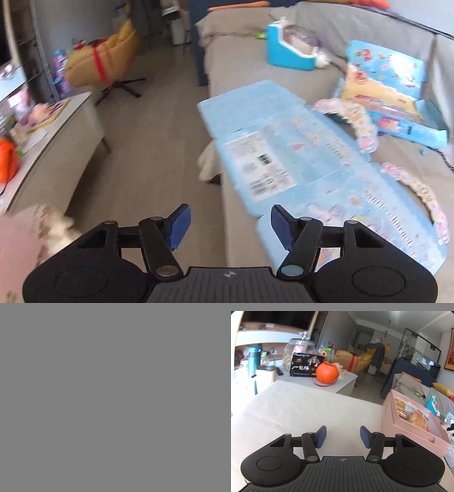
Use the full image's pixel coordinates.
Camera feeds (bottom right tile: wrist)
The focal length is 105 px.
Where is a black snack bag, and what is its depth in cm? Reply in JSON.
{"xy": [304, 365], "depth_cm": 65.8}
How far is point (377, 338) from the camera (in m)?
4.56
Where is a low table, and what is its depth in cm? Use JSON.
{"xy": [345, 383], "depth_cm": 83.2}
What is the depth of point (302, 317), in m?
1.52
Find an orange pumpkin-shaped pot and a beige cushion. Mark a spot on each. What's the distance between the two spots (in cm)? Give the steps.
Orange pumpkin-shaped pot: pixel (327, 373), depth: about 62.4 cm
Beige cushion: pixel (300, 411), depth: about 20.5 cm
Difference in the image plane: about 19.8 cm
Depth difference = 62.4 - 20.5 = 41.9 cm
Total distance = sqrt(difference in the image plane^2 + depth difference^2) = sqrt(19.8^2 + 41.9^2) = 46.3 cm
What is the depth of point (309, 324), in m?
1.84
